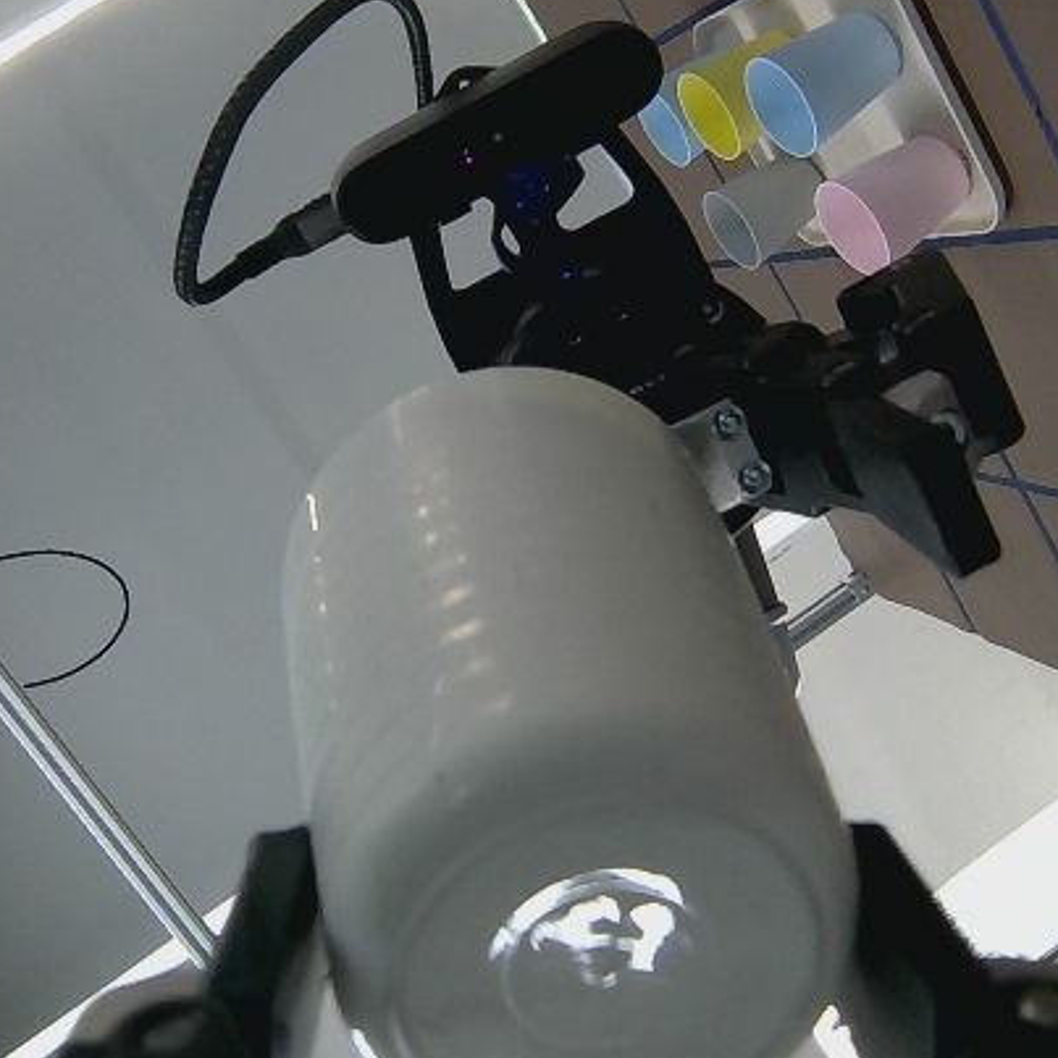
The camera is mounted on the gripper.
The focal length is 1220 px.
Please work out how wide the IKEA cup at pixel [809, 85] is. Tell me briefly.
Answer: The physical width of the IKEA cup at pixel [809, 85] comes out to 6.4 centimetres.
How far is the IKEA cup at pixel [809, 85] from me, looking through this camera? Tell me briefly.
Answer: From the viewpoint of this photo, the IKEA cup at pixel [809, 85] is 81.0 centimetres away.
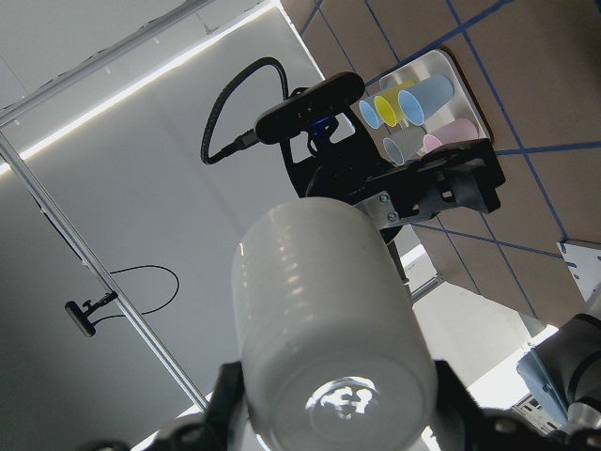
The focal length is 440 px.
How far is the IKEA cup at pixel [420, 101] from me, looking through this camera? Tell me briefly.
Answer: From the viewpoint of this photo, the IKEA cup at pixel [420, 101] is 81.1 centimetres away.
